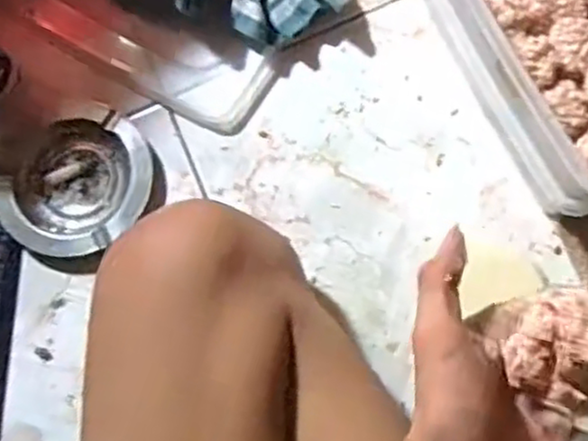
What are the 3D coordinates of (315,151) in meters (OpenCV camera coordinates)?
(0.017, -0.055, 0.546)

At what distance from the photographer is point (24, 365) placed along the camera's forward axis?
21.12 inches

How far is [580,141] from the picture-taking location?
0.428m

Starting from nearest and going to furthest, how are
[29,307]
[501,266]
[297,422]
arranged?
[297,422] → [501,266] → [29,307]

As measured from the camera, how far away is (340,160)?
1.786 feet

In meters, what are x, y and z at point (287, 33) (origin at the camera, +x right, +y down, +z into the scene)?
(-0.005, -0.147, 0.542)

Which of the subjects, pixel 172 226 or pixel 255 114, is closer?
pixel 172 226

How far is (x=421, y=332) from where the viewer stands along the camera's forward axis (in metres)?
0.337

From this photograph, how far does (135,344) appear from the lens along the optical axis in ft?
1.362

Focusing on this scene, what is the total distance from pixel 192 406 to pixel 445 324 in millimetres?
155

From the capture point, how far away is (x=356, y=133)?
54.4cm

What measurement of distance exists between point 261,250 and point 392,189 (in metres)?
0.145

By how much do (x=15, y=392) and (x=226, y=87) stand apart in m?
0.275

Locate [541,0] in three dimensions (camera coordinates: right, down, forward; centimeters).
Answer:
(16.6, -14.7, 44.7)

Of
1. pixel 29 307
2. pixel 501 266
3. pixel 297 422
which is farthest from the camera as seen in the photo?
pixel 29 307

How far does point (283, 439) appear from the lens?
41.7 cm

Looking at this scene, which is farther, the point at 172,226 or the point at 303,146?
the point at 303,146

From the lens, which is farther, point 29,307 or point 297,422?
point 29,307

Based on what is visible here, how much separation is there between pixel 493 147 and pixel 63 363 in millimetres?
363

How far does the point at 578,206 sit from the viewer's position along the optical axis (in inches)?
18.00

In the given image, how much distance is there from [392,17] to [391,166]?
125mm

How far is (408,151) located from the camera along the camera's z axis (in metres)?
0.537

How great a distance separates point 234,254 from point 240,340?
0.051 m
